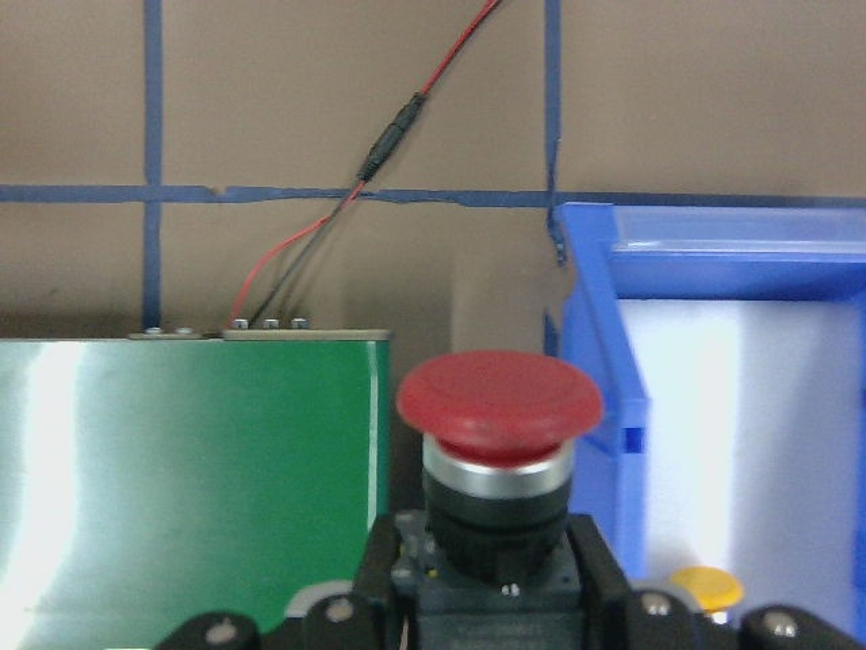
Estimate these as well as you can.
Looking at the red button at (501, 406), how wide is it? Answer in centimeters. about 4.1 cm
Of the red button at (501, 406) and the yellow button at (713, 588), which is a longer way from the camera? the yellow button
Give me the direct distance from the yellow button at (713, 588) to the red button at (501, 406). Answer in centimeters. about 29.4 cm
